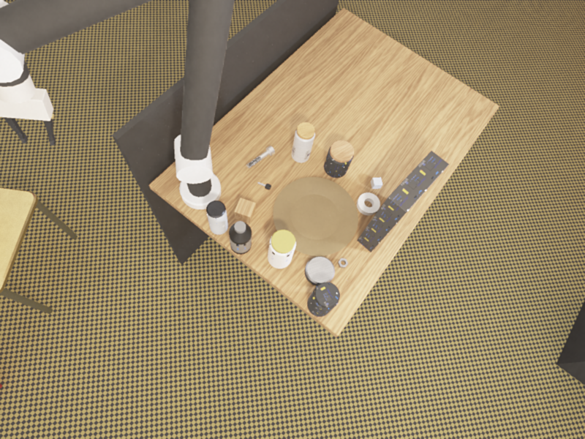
Looking through the camera, the box at <402, 200> is about 0.97 m away.
Comparing the jar at <281, 249> with the bolt at <261, 156>, the nearer to the camera is the jar.
Of the two, point <518, 362> and point <179, 69>, the farther is point <179, 69>.
